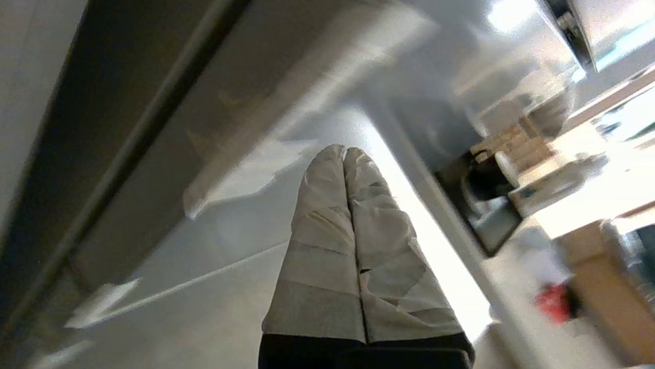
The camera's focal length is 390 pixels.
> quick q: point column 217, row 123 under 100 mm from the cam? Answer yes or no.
no
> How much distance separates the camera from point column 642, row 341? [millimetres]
872 mm
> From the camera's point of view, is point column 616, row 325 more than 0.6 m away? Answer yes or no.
yes
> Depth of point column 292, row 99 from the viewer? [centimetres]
13.5 cm
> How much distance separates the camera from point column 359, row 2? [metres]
0.117 m
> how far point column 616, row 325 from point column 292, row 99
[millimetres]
1056 mm
